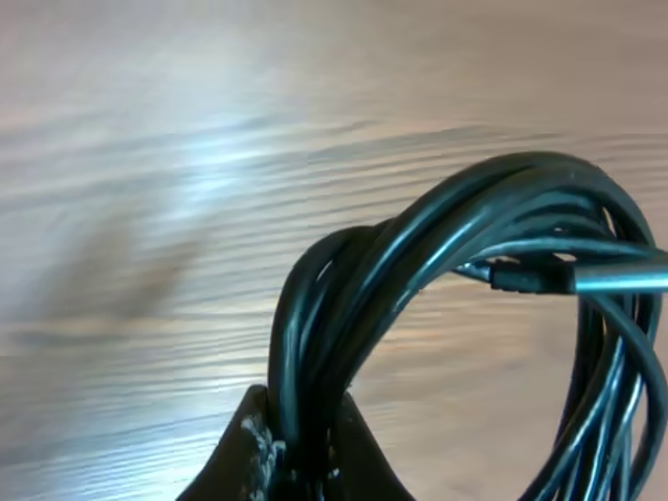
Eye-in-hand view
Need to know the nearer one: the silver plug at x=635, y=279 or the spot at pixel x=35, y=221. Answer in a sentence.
Of the silver plug at x=635, y=279 and the spot at pixel x=35, y=221, the camera is closer to the silver plug at x=635, y=279.
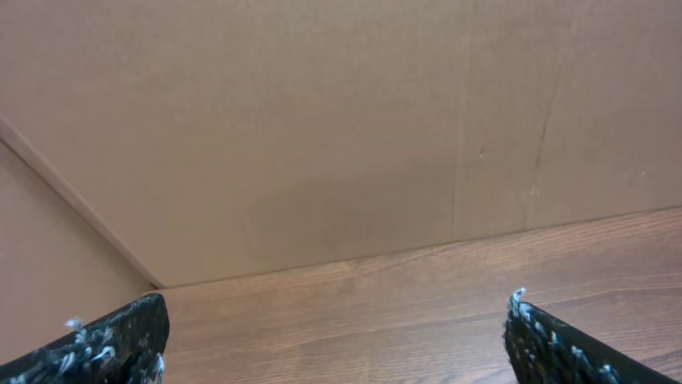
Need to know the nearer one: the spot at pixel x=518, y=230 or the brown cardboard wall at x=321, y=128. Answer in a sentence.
Of the spot at pixel x=518, y=230 and the brown cardboard wall at x=321, y=128, the camera is closer to the brown cardboard wall at x=321, y=128.
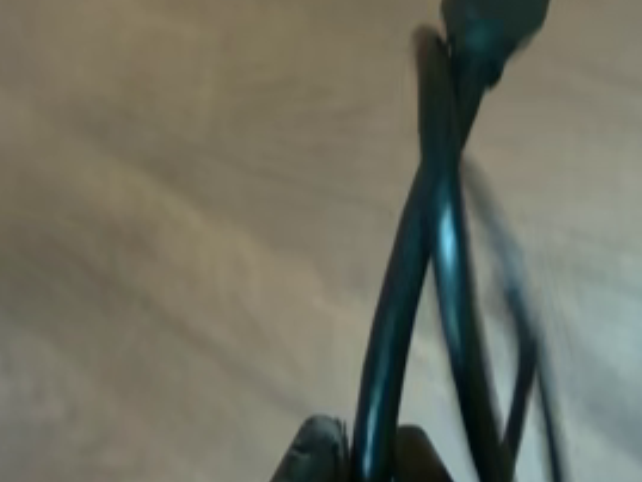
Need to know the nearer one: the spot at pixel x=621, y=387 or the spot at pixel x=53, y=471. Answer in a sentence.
Of the spot at pixel x=621, y=387 and the spot at pixel x=53, y=471, the camera is closer to the spot at pixel x=621, y=387.
